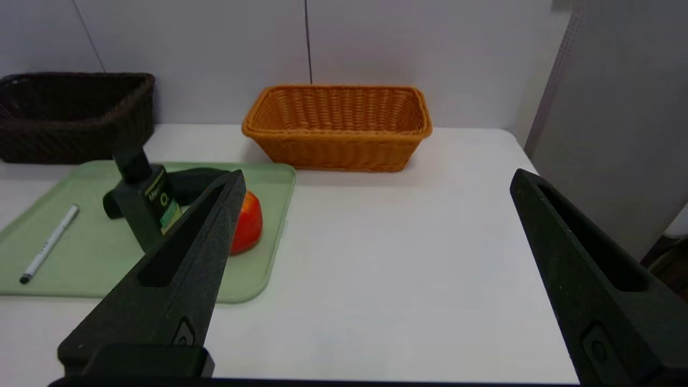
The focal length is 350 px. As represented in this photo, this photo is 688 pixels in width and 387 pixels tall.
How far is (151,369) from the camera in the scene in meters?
0.055

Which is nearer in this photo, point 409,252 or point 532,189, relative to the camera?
point 532,189

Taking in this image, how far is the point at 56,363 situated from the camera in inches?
13.17

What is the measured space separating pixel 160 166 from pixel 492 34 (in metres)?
0.560

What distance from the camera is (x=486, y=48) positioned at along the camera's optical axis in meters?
0.609

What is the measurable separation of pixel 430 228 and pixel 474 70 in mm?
340

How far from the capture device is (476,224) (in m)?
0.479

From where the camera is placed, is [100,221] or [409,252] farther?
[100,221]

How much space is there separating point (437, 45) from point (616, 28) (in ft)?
1.447

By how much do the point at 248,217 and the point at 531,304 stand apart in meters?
0.334

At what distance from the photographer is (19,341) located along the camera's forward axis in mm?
352

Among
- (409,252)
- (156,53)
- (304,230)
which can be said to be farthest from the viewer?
(156,53)

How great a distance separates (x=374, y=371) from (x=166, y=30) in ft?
2.115

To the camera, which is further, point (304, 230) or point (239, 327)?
point (304, 230)

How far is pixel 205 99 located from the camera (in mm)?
698

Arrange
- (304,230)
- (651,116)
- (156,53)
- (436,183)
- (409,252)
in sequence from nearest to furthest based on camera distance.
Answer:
(409,252) < (304,230) < (436,183) < (156,53) < (651,116)

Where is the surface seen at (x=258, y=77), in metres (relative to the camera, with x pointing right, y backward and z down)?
(-0.168, -0.665, -0.225)

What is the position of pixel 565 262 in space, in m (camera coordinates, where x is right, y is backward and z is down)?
(0.054, -0.086, 0.016)

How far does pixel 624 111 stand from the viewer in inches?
30.64

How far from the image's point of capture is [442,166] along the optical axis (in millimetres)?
591

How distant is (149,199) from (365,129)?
40.2cm

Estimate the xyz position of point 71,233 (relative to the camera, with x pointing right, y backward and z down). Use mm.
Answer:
(-373, -468, 51)

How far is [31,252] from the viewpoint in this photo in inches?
17.42
